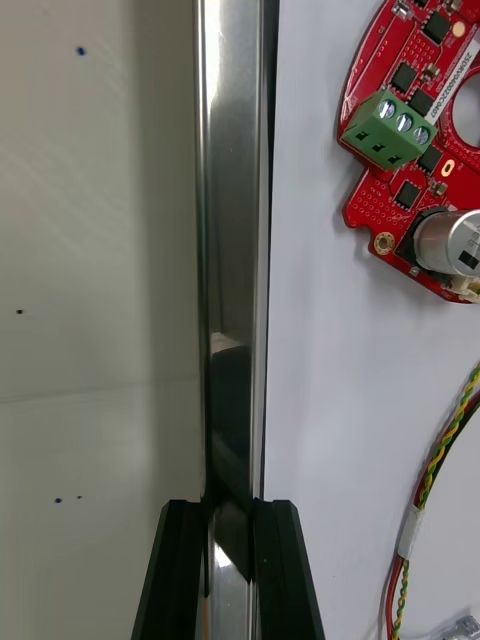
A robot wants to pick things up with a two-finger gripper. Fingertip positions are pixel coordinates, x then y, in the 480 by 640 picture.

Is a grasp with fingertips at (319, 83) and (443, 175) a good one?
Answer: Yes

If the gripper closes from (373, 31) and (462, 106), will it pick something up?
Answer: No

